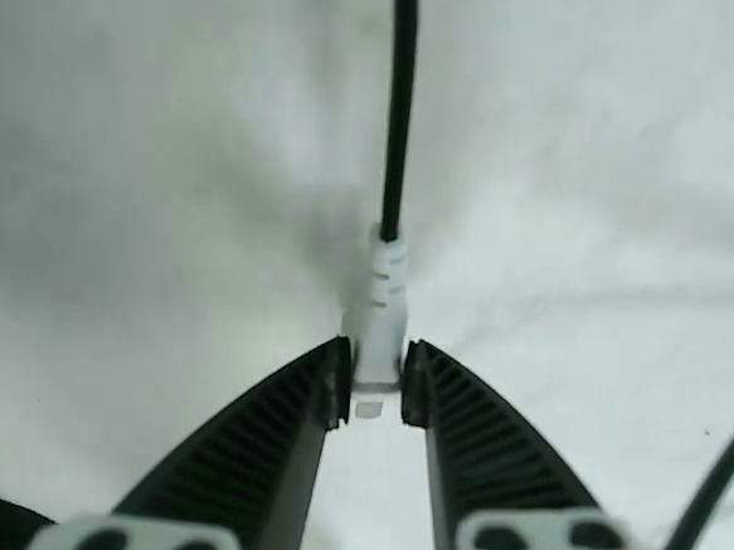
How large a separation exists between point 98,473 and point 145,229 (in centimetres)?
11.8

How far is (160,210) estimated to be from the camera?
0.129 m

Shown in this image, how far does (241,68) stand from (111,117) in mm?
30

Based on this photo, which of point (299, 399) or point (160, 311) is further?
point (160, 311)

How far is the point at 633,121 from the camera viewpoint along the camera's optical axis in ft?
0.352

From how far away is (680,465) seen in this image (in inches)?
6.85

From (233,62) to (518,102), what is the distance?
53 mm

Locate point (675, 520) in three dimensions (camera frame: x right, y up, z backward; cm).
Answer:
(10.4, -8.3, -19.4)

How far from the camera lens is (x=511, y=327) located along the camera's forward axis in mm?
144

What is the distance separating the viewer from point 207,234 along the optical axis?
0.132 metres

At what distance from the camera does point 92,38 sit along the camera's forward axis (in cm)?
10.6

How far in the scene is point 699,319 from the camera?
137mm

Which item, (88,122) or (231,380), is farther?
(231,380)

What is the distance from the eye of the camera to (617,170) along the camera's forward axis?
0.114m

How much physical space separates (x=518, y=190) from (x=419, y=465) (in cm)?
10.5

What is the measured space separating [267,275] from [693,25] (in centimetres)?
9.9

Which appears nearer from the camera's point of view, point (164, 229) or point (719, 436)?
point (164, 229)

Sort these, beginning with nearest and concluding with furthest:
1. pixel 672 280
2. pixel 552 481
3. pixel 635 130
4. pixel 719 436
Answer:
1. pixel 552 481
2. pixel 635 130
3. pixel 672 280
4. pixel 719 436

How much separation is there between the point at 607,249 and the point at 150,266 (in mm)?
107

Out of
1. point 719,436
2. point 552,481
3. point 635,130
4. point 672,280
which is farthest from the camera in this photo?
point 719,436

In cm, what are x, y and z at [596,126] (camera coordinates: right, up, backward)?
(4.3, 2.8, -10.8)

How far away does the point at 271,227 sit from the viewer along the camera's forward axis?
130mm

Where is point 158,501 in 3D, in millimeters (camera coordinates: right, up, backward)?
(-30, -33, -83)
